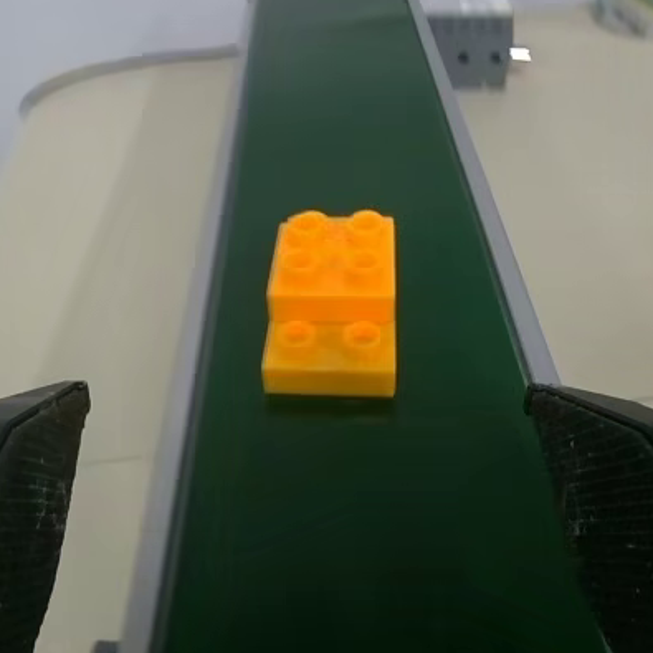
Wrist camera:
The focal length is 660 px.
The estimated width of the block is 1.1 inches.
